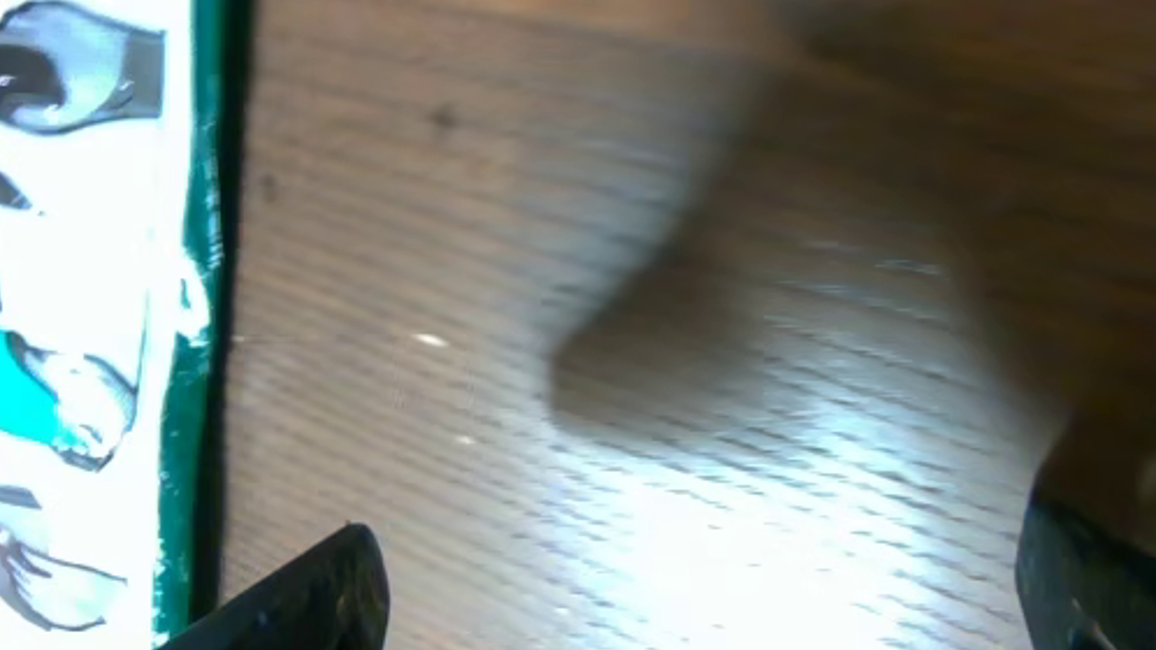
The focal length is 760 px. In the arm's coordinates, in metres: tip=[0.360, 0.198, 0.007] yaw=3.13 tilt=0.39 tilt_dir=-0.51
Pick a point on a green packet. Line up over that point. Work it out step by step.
Green packet: at (89, 15)
Where the gripper would land: (724, 510)
Offset right in the image ≈ -0.098 m
Offset up in the image ≈ 0.072 m
Image right, in the arm's axes = (cos(yaw), sin(yaw)) = (cos(3.13), sin(3.13)) = (-1.000, 0.012)
Image up, in the arm's axes = (-sin(yaw), cos(yaw)) = (-0.012, -1.000)
Move = offset right · image right + offset up · image up = -0.098 · (-1.000, 0.012) + 0.072 · (-0.012, -1.000) = (0.097, -0.073) m
Target = tip + move = (0.360, 0.198) + (0.097, -0.073) = (0.457, 0.125) m
Distance to move = √(0.097² + (-0.073)²) = 0.121 m
Lined up before moving (within 0.02 m)? 0.121 ≥ 0.02, so no
